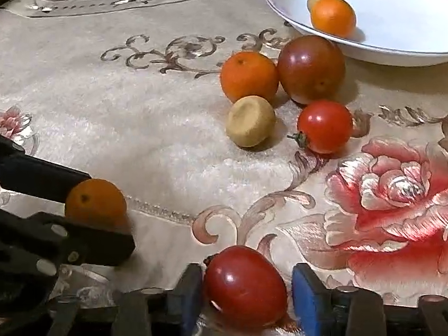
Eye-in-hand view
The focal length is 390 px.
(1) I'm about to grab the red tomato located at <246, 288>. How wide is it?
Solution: 1.0 in.
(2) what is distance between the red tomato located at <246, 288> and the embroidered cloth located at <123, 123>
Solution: 5.9 in.
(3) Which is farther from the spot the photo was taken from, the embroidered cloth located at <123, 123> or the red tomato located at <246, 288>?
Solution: The embroidered cloth.
